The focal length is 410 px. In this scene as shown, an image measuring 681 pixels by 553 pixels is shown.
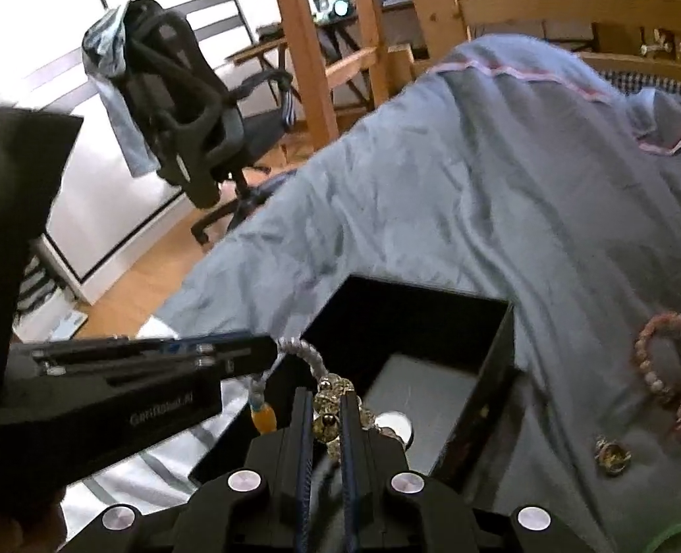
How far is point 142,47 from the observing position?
1061 millimetres

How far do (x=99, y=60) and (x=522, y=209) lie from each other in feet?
4.314

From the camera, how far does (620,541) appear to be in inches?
5.37

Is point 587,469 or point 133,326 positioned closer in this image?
point 587,469

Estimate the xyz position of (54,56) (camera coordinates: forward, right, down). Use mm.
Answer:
(1412, -1376, -1114)

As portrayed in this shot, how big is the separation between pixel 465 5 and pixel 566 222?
66.0 centimetres

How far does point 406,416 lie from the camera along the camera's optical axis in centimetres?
25.2

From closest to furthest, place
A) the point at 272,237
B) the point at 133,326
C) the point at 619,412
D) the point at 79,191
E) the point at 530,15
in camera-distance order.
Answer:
the point at 619,412
the point at 272,237
the point at 530,15
the point at 133,326
the point at 79,191

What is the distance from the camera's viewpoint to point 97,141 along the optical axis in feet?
5.597

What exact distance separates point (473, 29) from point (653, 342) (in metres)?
0.776

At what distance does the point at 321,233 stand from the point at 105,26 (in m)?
1.205

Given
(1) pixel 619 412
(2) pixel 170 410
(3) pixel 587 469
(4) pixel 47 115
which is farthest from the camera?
(1) pixel 619 412

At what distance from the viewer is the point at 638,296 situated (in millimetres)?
236

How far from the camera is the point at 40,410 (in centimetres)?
7.2

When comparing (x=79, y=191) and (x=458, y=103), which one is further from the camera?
(x=79, y=191)

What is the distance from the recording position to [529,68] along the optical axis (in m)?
0.445

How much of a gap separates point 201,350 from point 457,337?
0.169 metres

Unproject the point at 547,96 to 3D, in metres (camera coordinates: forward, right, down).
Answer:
(0.401, 0.243, -0.215)

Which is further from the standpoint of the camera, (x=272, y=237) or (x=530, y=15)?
(x=530, y=15)

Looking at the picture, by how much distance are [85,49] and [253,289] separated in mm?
1229

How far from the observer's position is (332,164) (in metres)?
0.423

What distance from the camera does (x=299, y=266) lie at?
13.99 inches

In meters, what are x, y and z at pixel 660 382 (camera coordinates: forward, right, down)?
(0.195, 0.206, 0.063)
